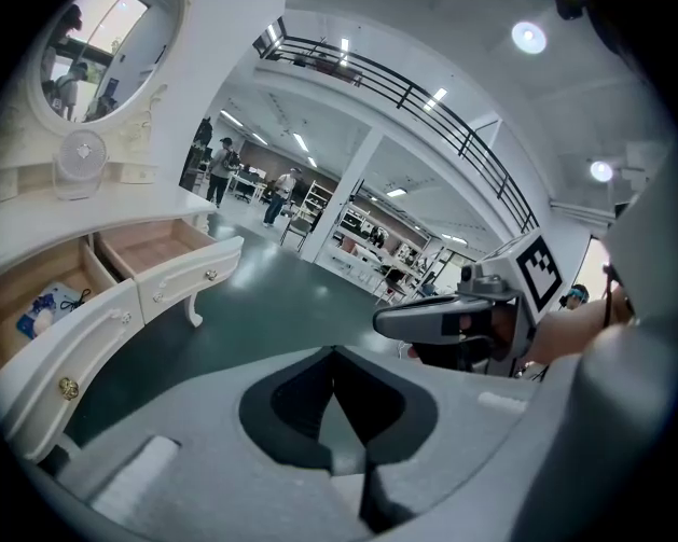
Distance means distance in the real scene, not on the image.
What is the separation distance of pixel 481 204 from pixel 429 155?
1.457 meters

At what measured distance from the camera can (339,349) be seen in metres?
0.097

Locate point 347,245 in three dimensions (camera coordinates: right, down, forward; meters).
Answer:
(0.202, -0.607, 3.768)

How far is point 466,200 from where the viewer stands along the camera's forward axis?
2.436 metres

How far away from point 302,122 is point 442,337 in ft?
15.044

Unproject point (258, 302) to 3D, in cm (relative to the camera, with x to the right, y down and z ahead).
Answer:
(-70.9, 27.7, 133.0)

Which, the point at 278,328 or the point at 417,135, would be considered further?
the point at 417,135

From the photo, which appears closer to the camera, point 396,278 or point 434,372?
point 434,372

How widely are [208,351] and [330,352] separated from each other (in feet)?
3.509

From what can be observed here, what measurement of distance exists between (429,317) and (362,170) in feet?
8.198

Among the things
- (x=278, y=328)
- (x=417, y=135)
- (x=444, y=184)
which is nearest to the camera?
(x=278, y=328)

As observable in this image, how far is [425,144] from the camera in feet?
6.646

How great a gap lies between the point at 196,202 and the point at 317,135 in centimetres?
416.4

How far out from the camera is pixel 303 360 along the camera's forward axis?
84 millimetres

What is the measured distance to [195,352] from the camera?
0.678 metres

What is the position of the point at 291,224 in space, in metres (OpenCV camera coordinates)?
(-1.008, -0.988, 3.306)

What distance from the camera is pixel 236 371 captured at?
0.214 feet

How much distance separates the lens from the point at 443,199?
9.923 ft

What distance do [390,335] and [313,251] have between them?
2609 millimetres

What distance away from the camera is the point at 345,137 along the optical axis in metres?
2.954

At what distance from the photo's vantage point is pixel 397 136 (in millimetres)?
1971

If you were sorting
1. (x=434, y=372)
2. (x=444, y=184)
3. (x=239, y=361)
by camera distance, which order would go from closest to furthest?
(x=434, y=372) < (x=239, y=361) < (x=444, y=184)
